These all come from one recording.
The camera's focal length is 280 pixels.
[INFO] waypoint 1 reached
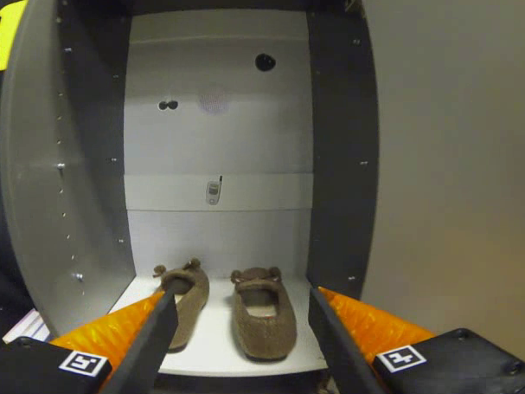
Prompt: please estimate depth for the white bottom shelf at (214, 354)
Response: 29.6cm

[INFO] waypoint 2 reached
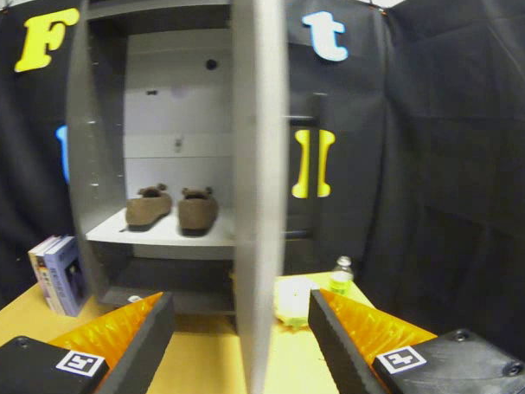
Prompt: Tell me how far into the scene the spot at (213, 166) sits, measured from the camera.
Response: 80.4cm

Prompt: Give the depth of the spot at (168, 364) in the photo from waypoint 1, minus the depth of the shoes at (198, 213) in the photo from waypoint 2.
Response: -32.6cm

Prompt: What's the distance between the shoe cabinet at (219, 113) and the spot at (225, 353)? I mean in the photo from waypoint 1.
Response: 42.9cm

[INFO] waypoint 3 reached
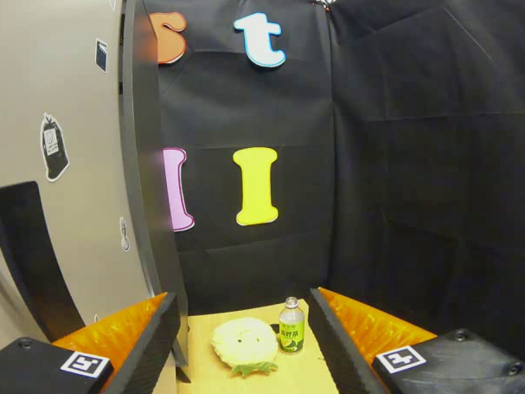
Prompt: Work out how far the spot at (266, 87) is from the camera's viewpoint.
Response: 92.5cm

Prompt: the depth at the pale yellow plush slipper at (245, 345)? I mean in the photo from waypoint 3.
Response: 60.1cm

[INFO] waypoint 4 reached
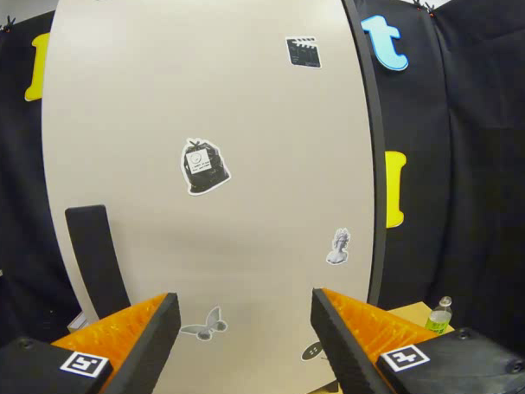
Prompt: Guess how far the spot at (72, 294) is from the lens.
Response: 76.1cm

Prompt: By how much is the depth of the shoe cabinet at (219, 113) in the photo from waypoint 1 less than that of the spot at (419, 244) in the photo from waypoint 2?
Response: 48.2cm

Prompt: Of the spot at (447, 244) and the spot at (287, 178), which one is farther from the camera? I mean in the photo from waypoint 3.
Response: the spot at (287, 178)

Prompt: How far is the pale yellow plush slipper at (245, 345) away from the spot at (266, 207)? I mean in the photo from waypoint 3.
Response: 55.5cm

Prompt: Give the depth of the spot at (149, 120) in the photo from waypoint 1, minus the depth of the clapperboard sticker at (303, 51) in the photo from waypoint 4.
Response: 18.1cm

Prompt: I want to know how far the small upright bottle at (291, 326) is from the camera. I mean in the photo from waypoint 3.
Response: 60.3cm

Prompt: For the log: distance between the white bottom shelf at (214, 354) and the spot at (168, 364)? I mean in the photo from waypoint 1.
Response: 5.9cm

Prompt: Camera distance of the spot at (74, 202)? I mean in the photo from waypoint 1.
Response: 30.7cm

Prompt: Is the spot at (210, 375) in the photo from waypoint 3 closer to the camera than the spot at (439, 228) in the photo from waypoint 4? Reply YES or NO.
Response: YES

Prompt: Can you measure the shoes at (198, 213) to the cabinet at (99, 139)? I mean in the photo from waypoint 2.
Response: 32.2cm

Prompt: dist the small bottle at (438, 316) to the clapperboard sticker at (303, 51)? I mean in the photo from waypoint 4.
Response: 68.6cm

